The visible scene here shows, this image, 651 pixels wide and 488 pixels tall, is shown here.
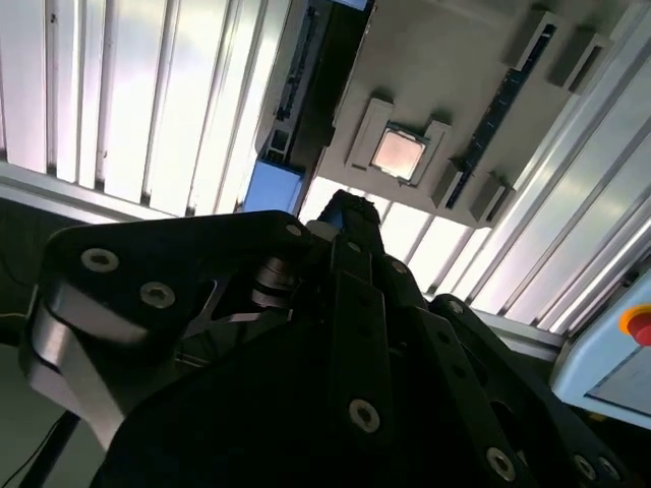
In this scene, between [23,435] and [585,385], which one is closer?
[585,385]

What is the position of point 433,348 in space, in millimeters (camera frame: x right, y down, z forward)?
(24, 23, 88)

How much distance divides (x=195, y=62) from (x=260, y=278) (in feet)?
0.808

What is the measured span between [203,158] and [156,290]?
0.919 feet

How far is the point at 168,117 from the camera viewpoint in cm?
31.7

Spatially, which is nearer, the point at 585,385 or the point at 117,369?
the point at 117,369

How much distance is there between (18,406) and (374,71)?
1.669 m

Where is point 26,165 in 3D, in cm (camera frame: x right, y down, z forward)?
(-25.3, -6.6, 34.0)

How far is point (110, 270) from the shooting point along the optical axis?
72 mm

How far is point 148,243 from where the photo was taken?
8.2cm

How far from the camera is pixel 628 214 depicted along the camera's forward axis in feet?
1.140

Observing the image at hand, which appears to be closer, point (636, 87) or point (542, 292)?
point (636, 87)

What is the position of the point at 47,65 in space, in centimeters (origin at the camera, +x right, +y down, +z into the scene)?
(-20.8, -13.3, 30.0)

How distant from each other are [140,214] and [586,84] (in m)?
0.362

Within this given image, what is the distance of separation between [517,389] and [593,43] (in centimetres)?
25.6

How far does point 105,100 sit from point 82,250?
29.2cm

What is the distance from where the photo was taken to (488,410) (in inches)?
3.01

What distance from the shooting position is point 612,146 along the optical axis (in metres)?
0.318

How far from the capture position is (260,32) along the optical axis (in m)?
0.283

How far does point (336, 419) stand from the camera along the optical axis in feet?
0.201

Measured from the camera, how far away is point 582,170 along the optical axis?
0.328 meters

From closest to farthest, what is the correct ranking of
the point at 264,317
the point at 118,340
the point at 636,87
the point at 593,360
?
1. the point at 118,340
2. the point at 264,317
3. the point at 636,87
4. the point at 593,360

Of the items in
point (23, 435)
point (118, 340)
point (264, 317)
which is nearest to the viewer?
point (118, 340)
